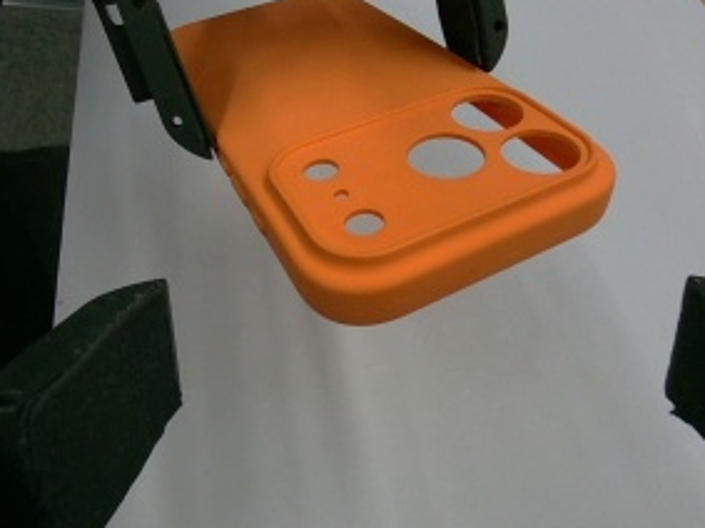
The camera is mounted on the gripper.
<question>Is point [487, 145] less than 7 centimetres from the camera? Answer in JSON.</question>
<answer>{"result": false}</answer>
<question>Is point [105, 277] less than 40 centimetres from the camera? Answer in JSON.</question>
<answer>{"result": true}</answer>
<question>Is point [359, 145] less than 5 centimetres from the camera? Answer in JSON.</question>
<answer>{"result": false}</answer>
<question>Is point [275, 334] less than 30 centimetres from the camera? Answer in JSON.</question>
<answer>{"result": true}</answer>
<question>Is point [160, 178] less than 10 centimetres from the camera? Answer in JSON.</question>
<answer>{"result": false}</answer>
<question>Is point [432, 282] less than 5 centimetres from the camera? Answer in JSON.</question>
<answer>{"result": false}</answer>
